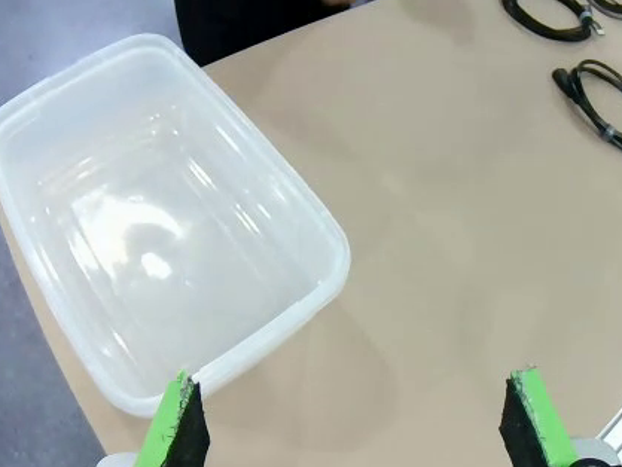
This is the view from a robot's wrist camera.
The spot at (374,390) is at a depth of 462 millimetres.
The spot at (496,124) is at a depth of 628 millimetres.
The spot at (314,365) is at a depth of 472 millimetres.
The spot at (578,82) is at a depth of 643 millimetres.
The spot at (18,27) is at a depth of 1984 millimetres.
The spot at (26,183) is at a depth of 501 millimetres.
